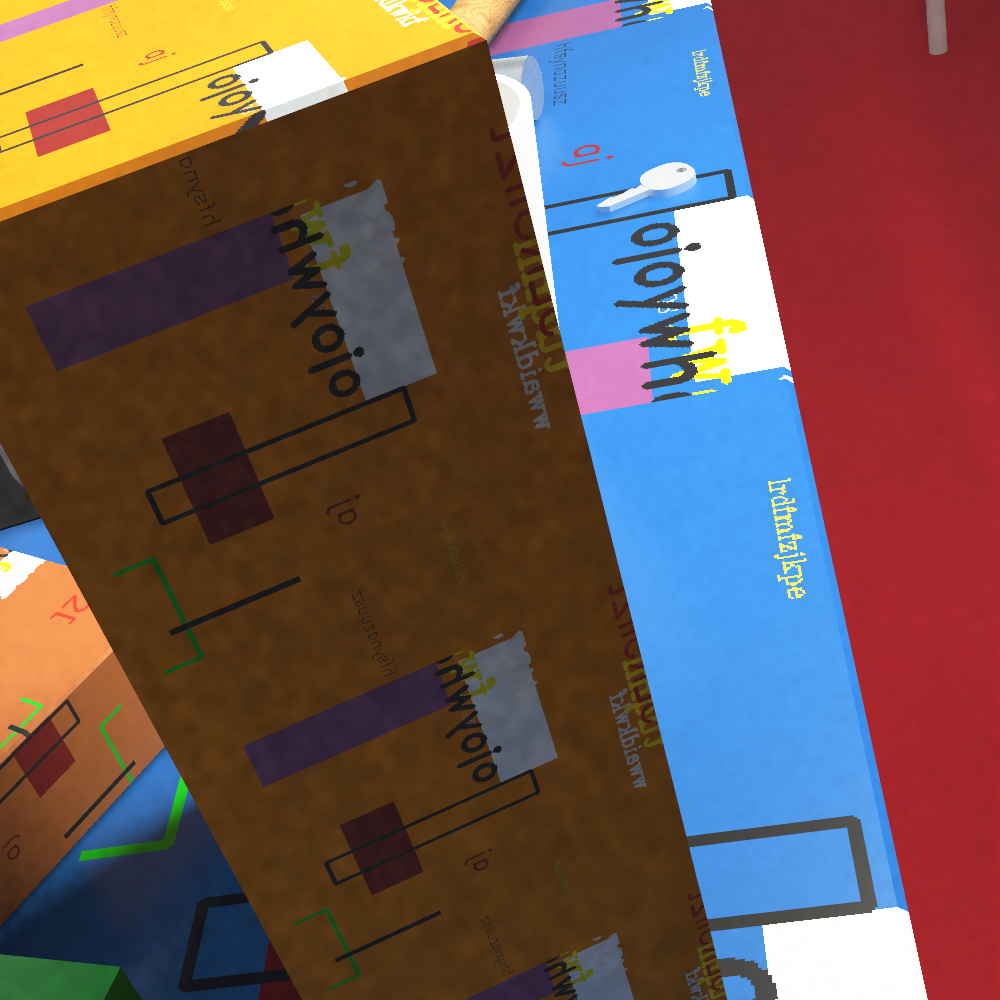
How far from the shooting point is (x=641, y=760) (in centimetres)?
19.3

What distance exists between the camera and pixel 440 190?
0.14 m

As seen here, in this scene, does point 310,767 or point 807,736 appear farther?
point 807,736

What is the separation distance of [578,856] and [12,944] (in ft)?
0.66

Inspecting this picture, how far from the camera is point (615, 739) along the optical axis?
0.19 metres

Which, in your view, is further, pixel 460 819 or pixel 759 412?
pixel 759 412

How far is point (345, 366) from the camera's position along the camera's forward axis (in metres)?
0.15

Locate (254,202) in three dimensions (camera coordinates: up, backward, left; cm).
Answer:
(2.7, -13.7, 2.2)

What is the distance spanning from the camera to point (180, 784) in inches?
14.82

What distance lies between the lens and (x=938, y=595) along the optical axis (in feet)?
4.72

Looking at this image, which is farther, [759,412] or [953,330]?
[953,330]

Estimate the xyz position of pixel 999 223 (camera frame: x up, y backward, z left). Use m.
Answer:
(0.356, -1.935, -0.643)

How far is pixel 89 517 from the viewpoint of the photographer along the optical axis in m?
0.15

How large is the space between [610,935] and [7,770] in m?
0.19

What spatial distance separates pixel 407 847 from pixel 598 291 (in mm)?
354

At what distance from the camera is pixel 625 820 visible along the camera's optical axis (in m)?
0.20

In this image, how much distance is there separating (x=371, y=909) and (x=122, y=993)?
11.0 cm
